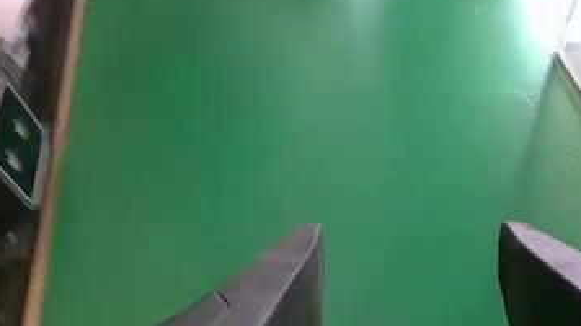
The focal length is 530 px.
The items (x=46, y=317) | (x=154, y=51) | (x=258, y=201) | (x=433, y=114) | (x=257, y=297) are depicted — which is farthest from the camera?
(x=154, y=51)

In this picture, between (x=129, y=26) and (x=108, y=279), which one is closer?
(x=108, y=279)

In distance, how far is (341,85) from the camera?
310 millimetres

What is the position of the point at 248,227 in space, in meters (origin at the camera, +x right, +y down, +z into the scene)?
(-0.018, 0.030, 0.253)

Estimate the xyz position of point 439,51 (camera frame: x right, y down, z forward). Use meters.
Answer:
(0.096, -0.071, 0.329)

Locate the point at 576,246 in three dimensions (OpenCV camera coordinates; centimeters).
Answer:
(13.9, 4.1, 24.1)

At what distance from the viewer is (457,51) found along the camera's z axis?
32.9 centimetres

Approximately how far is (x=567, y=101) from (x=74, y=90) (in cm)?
28.4

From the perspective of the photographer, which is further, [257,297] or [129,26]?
[129,26]

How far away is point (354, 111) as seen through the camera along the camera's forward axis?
0.297 meters

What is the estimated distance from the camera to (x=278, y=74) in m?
0.316

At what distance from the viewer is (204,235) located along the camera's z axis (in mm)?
251

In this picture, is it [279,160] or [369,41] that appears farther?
[369,41]

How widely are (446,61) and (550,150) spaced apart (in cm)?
8.7

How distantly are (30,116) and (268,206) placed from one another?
0.114 m

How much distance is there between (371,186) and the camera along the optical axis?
26.6 cm

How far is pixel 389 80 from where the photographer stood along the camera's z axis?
1.027 feet

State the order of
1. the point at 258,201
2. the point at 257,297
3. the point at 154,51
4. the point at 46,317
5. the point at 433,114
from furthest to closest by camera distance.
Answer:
1. the point at 154,51
2. the point at 433,114
3. the point at 258,201
4. the point at 46,317
5. the point at 257,297

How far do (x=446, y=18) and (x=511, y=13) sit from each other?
0.049m

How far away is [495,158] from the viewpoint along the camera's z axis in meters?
0.275

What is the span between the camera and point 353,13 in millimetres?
352

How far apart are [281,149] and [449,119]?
0.096 meters

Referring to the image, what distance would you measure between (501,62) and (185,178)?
0.671 ft
